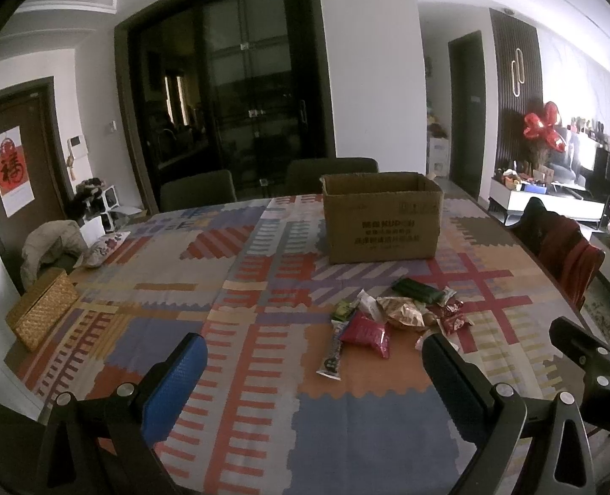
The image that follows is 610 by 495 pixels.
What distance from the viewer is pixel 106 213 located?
5.510 ft

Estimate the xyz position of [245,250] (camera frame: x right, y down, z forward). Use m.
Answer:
(-0.145, 0.008, 0.629)

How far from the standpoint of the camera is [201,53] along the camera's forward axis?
1316 mm

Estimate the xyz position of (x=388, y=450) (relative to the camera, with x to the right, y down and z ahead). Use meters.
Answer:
(0.090, 0.223, 0.210)

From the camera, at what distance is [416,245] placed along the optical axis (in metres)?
0.492

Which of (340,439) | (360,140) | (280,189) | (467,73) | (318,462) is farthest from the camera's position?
(467,73)

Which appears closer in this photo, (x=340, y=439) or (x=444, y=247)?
(x=340, y=439)

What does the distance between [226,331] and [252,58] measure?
1.693 m

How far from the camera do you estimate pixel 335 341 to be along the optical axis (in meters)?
0.347

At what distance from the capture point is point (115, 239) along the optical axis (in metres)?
0.748

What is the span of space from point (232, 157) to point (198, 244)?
1240 mm

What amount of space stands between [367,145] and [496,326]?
1.412m

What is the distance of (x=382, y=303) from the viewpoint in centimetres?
39.1

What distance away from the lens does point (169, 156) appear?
190.4cm

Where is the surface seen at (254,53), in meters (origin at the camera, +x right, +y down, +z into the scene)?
(-0.338, -1.272, 1.334)

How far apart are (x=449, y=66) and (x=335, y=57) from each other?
255.9 centimetres

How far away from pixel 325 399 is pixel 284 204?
682 millimetres

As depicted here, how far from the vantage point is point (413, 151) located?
1497 millimetres

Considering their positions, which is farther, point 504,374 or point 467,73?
point 467,73

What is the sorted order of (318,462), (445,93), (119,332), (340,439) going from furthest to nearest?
(445,93)
(119,332)
(340,439)
(318,462)

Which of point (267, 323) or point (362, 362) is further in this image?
point (267, 323)

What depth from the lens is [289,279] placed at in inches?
19.99

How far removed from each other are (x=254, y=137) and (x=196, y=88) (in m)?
0.597
